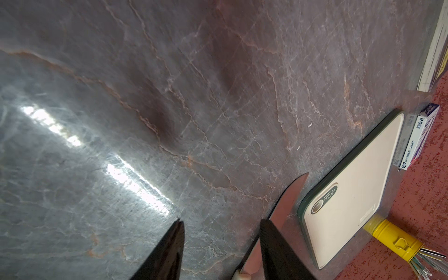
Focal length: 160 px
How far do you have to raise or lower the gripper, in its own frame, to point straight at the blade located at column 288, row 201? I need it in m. 0.102 metres down
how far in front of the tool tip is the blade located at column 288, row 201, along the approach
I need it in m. Around 0.112 metres
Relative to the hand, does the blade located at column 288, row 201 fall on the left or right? Right
